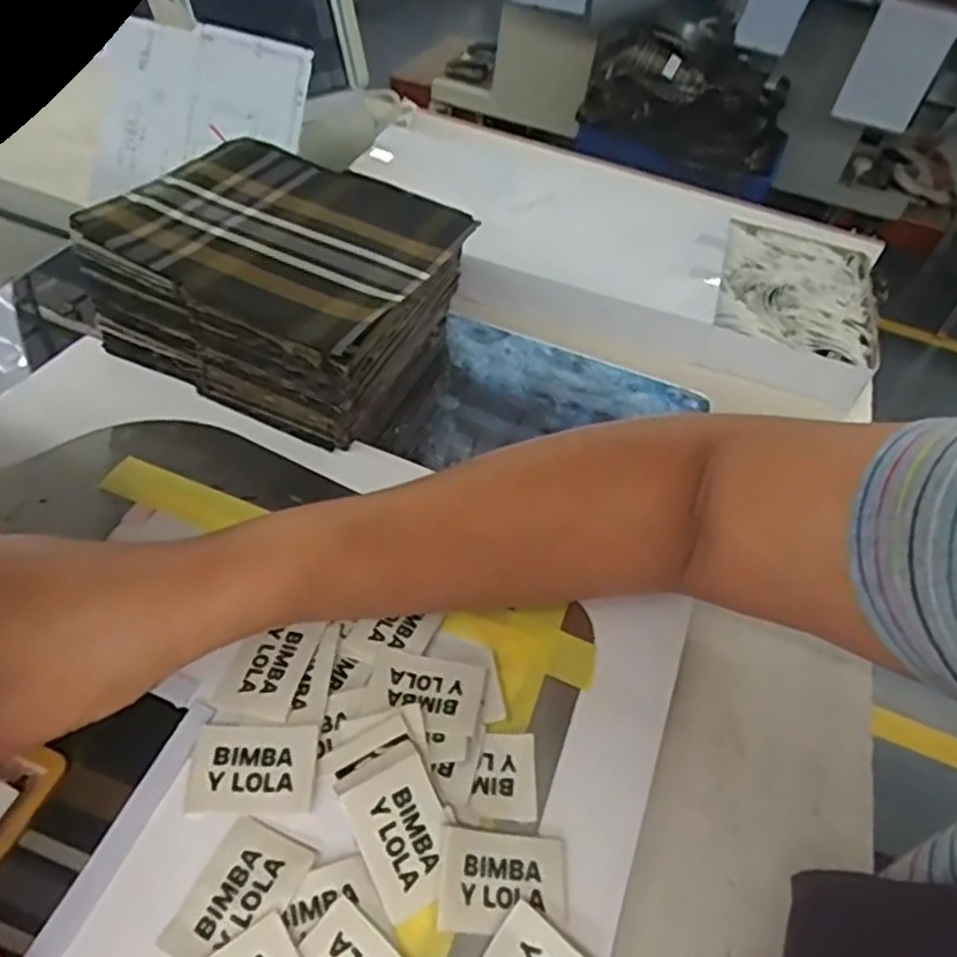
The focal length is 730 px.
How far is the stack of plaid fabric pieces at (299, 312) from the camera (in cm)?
43.9
